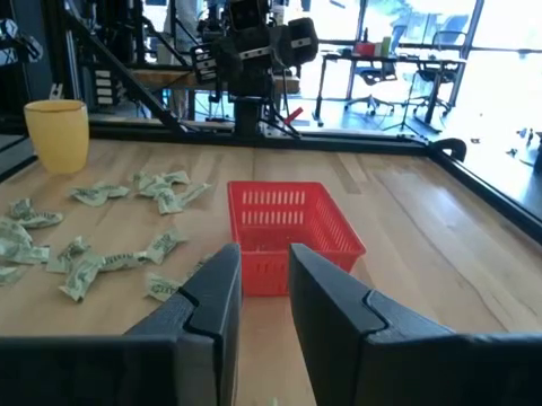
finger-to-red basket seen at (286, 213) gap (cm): 33
